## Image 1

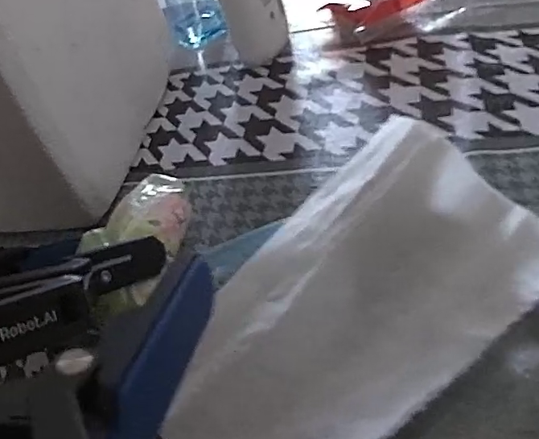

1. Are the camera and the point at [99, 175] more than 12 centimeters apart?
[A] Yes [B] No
[A] Yes
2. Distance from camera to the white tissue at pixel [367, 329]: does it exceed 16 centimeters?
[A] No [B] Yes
[A] No
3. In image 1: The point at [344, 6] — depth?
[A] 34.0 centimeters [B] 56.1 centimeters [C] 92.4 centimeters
[A] 34.0 centimeters
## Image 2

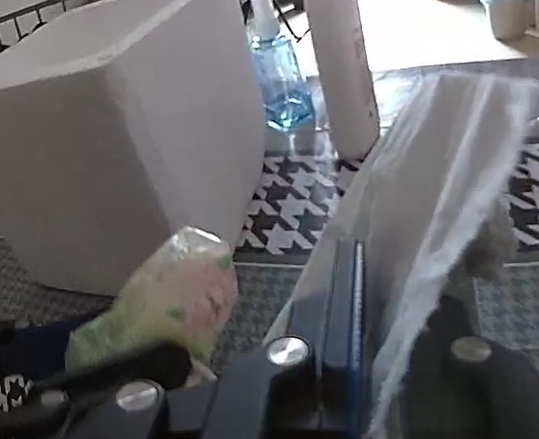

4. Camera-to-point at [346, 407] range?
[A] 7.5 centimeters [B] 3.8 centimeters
[A] 7.5 centimeters
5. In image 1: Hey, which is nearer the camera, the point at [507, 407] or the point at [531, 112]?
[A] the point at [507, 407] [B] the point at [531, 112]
[A] the point at [507, 407]
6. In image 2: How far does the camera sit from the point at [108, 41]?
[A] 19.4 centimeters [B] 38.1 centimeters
[B] 38.1 centimeters
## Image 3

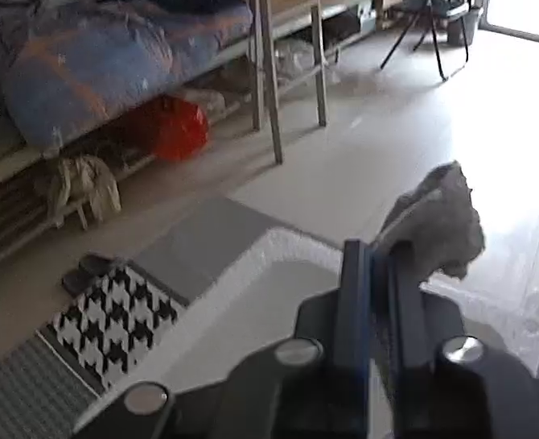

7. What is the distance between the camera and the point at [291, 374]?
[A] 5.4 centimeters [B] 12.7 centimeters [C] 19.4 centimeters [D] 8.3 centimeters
[D] 8.3 centimeters
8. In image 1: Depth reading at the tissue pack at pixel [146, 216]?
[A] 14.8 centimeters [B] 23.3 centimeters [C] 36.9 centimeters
[B] 23.3 centimeters
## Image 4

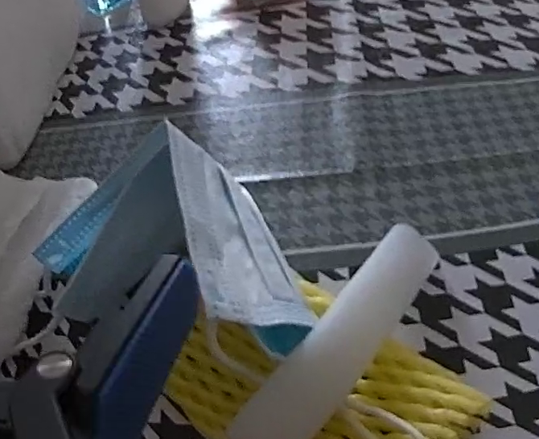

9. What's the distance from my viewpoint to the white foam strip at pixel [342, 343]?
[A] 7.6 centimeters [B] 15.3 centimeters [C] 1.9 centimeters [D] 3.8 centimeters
[B] 15.3 centimeters
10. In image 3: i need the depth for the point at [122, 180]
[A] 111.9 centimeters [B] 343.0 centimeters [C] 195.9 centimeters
[C] 195.9 centimeters
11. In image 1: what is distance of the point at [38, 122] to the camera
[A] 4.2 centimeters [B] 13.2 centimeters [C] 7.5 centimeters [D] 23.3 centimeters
[D] 23.3 centimeters
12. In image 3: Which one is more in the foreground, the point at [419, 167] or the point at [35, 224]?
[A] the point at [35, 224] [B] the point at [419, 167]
[A] the point at [35, 224]
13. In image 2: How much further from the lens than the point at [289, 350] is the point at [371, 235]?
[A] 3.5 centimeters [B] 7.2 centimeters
[A] 3.5 centimeters
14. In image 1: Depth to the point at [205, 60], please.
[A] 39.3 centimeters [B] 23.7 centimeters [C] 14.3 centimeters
[A] 39.3 centimeters
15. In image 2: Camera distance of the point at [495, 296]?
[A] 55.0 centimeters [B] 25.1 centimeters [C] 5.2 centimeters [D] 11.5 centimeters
[B] 25.1 centimeters
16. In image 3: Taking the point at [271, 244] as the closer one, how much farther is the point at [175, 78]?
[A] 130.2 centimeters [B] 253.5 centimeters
[A] 130.2 centimeters
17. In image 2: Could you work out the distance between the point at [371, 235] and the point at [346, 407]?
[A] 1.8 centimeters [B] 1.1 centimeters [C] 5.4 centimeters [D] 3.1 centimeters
[C] 5.4 centimeters
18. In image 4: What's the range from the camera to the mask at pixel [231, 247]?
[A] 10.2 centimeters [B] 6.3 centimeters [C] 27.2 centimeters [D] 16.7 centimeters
[D] 16.7 centimeters
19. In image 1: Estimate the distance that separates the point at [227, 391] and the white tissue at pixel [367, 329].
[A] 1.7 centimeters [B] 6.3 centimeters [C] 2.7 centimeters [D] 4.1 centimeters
[D] 4.1 centimeters
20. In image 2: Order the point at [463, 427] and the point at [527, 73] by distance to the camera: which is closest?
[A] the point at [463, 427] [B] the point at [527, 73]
[A] the point at [463, 427]
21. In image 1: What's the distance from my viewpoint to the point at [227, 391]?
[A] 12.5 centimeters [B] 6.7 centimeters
[A] 12.5 centimeters
